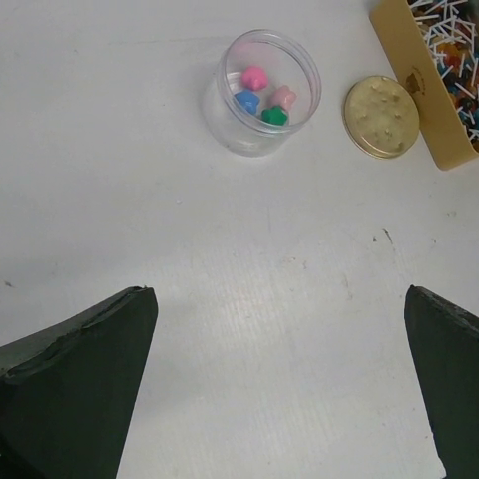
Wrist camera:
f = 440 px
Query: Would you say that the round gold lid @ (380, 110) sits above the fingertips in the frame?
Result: Yep.
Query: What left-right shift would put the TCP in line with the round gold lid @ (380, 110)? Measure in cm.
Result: 9.7 right
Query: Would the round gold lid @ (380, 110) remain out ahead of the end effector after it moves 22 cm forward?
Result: Yep.
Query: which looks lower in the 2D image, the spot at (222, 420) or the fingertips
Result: The spot at (222, 420).
